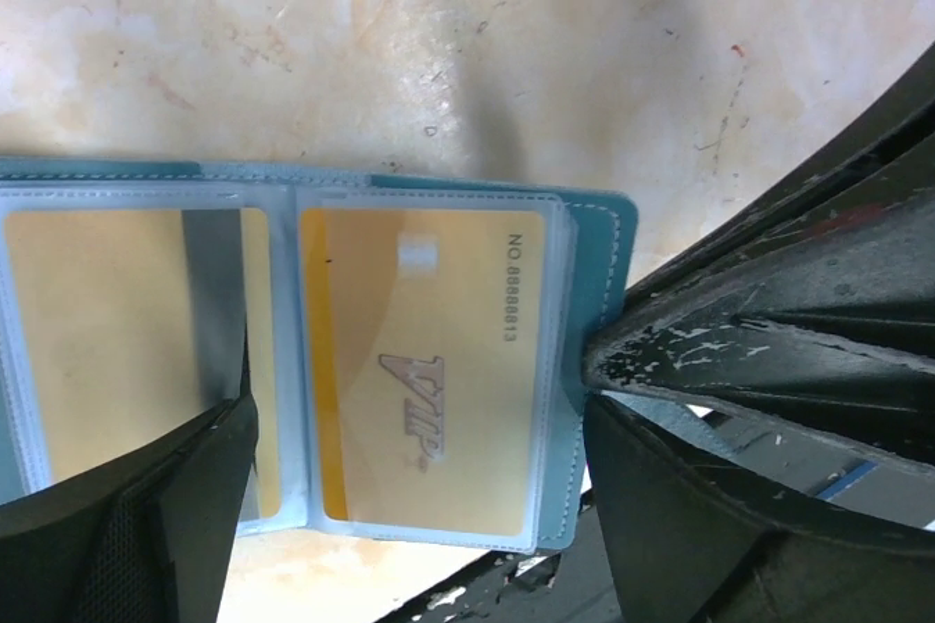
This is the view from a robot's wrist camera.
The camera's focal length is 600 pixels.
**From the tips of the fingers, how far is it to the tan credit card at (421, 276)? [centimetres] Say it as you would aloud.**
four centimetres

